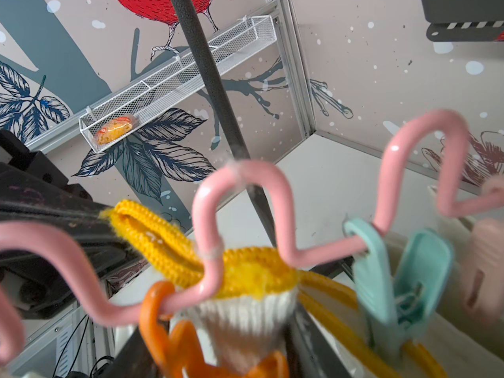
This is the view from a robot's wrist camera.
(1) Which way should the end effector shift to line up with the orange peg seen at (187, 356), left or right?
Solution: left
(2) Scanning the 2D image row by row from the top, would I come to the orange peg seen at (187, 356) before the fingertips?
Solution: no
